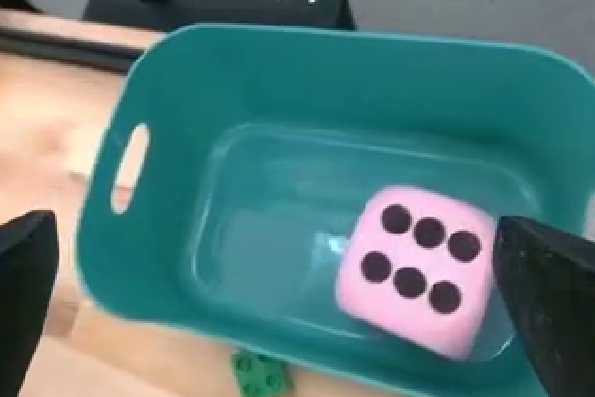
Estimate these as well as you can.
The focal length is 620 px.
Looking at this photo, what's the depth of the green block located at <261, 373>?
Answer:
Around 40.5 cm
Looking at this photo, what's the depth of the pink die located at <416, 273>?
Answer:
Around 33.2 cm
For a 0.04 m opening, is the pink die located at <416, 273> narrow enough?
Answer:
No
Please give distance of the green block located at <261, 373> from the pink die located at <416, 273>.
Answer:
Around 13.6 cm
